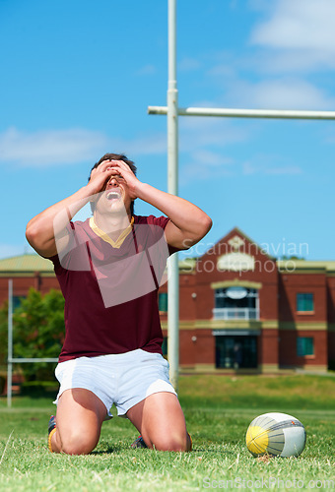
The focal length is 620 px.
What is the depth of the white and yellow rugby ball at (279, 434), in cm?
395.9
